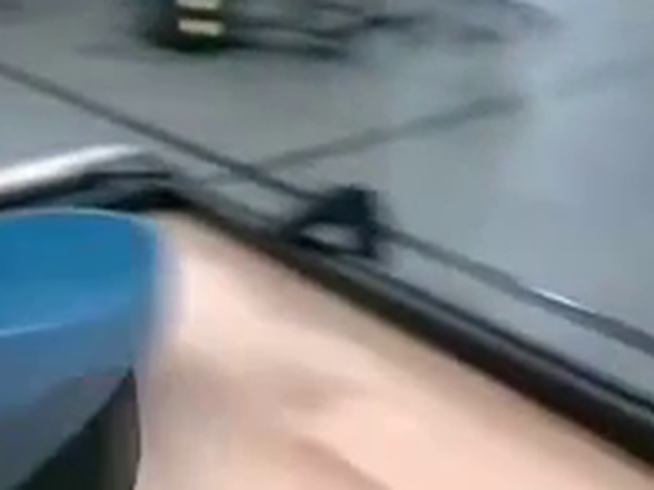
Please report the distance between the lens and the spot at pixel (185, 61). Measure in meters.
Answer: I'd estimate 5.286 meters.
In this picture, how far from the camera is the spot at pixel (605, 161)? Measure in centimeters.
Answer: 365.1 centimeters from the camera.
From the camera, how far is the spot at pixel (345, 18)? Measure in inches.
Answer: The spot at pixel (345, 18) sits about 224.8 inches away.
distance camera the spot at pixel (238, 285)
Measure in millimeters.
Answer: The camera is 657 millimeters from the spot at pixel (238, 285).
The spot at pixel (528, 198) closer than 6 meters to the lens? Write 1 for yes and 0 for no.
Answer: 1
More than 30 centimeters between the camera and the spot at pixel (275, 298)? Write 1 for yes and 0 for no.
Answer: 1
